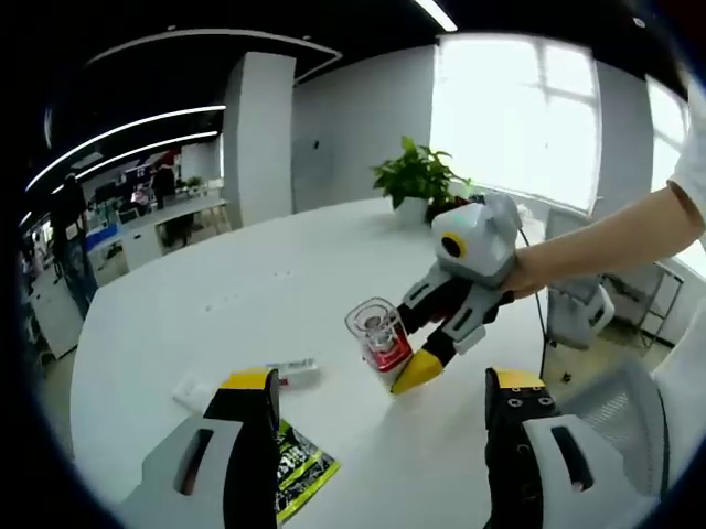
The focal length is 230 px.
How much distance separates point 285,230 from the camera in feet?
2.949

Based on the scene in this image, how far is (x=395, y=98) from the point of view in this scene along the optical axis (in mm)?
2069

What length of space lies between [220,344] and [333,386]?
0.223m

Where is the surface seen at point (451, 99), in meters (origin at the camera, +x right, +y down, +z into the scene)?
(0.749, -1.704, 1.767)

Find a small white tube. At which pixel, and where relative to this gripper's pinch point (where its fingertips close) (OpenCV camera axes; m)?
[292, 373], offset (-0.107, 0.083, 0.150)

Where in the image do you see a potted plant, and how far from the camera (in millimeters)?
(417, 176), 893 millimeters

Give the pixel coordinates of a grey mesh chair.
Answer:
(618,413)

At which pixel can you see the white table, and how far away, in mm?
(277, 287), 512 mm

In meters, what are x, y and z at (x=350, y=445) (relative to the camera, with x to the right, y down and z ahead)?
(-0.029, 0.197, 0.210)

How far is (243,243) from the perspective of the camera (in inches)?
30.46

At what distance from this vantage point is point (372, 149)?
2.478 metres

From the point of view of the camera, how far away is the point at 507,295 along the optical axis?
22.3cm

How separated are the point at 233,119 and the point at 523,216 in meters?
2.966

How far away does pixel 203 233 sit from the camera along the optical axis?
256.2cm

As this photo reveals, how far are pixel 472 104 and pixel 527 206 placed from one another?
3.642 ft

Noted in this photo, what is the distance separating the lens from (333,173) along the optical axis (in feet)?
9.505

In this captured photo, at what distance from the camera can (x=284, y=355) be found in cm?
33.1

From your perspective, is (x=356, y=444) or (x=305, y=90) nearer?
(x=356, y=444)

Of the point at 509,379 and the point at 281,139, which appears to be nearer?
the point at 509,379

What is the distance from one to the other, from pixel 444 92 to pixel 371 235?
6.677ft
